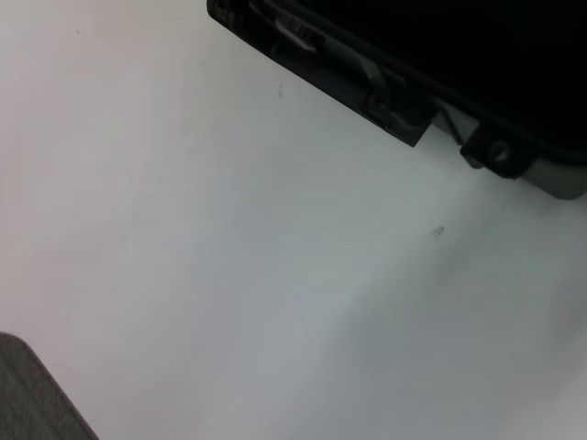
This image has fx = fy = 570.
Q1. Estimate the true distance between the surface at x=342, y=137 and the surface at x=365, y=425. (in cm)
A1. Roughly 14.6 centimetres

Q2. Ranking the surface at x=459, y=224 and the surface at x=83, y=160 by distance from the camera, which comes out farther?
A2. The surface at x=83, y=160

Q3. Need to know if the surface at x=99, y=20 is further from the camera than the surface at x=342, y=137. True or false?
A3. True

